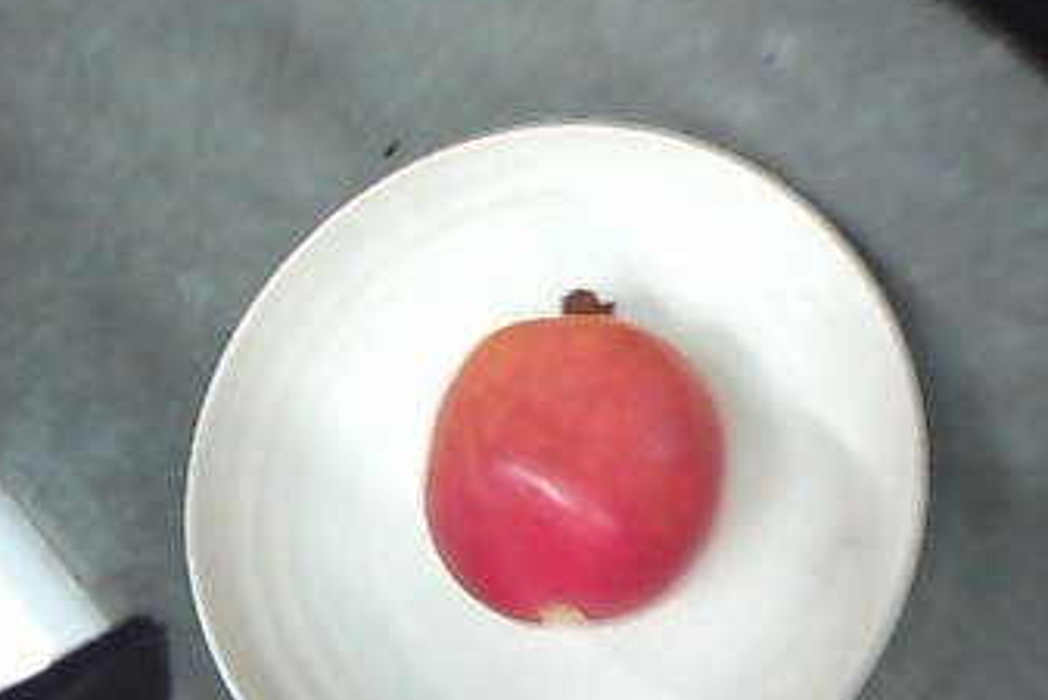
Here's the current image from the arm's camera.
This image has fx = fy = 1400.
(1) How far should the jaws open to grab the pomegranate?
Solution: 7.4 cm
